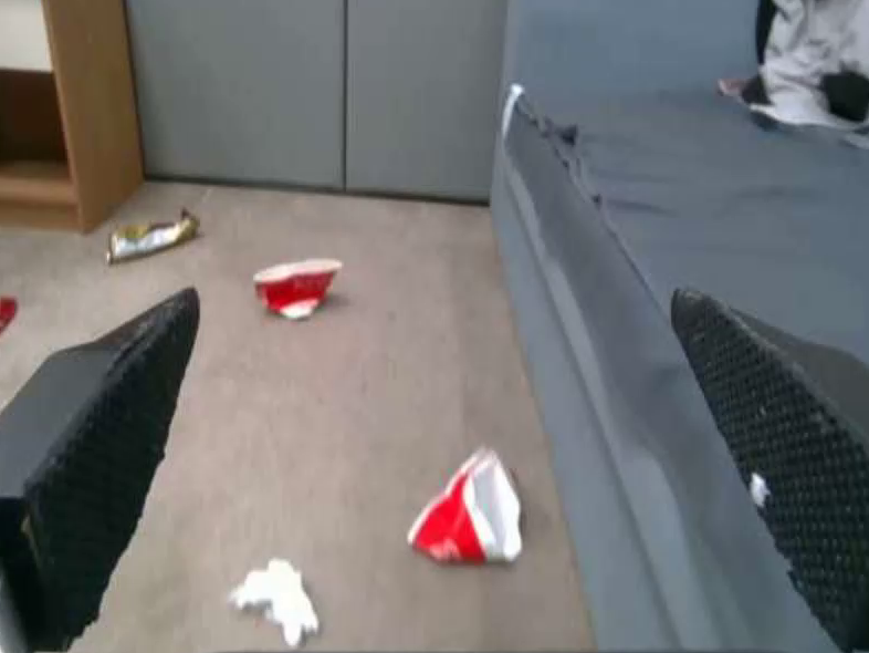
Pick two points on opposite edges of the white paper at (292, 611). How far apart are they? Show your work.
True span ~ 9.0 cm
Opposite edges: (249, 573), (316, 632)
Span in pixels = sqrt((316 - 249)**2 + (632 - 573)**2) = 89 px
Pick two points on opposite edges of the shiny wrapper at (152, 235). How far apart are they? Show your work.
True span ~ 19.5 cm
Opposite edges: (109, 248), (198, 223)
Span in pixels = sqrt((198 - 109)**2 + (248 - 223)**2) = 92 px
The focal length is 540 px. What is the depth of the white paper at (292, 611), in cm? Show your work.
Distance from the camera = focal length * true span / span in pixels = 540 * 9.0 / 89 = 54.6 cm
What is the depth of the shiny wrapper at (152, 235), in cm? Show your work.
Distance from the camera = focal length * true span / span in pixels = 540 * 19.5 / 92 = 114.5 cm
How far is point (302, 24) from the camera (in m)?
1.333
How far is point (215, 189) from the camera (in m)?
1.476
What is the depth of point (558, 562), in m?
0.621
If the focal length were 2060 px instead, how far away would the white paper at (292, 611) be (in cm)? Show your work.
Distance from the camera = focal length * true span / span in pixels = 2060 * 9.0 / 89 = 208.3 cm
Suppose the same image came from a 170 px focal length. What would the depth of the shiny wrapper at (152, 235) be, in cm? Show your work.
Distance from the camera = focal length * true span / span in pixels = 170 * 19.5 / 92 = 36.0 cm
